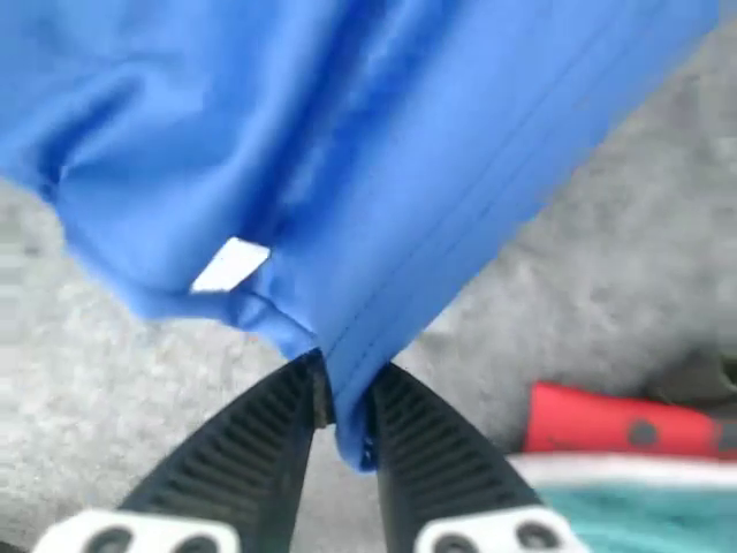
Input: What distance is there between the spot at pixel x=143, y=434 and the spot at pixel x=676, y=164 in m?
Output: 0.204 meters
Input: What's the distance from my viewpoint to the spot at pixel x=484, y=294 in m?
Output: 0.165 meters
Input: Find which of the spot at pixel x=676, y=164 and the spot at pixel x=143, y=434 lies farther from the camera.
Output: The spot at pixel x=143, y=434
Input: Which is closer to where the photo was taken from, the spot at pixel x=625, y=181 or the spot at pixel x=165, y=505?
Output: The spot at pixel x=165, y=505
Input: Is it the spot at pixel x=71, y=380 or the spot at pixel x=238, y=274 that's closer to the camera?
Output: The spot at pixel x=238, y=274
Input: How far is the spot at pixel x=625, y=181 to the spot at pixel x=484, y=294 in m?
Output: 0.052 meters
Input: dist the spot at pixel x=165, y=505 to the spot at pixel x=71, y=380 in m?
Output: 0.135 meters
